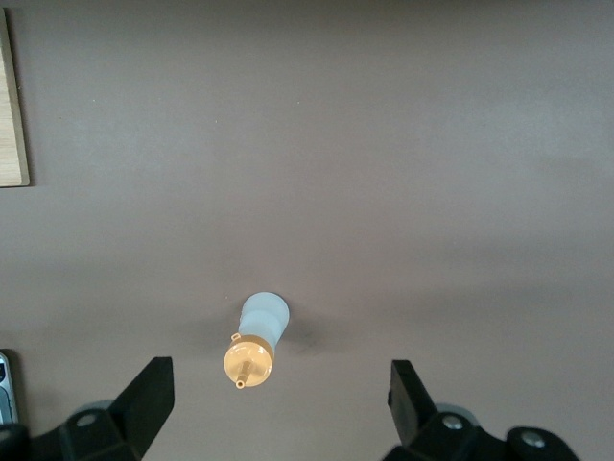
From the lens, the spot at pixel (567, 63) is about 50.2 cm away.
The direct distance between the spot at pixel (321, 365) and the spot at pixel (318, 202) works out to 24.9 cm.
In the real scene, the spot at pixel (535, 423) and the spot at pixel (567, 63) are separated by 53.3 cm, point to point.
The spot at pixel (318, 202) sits 53.3 cm from the camera.
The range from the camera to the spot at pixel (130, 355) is 56.9 cm.
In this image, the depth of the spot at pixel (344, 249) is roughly 54.2 cm.
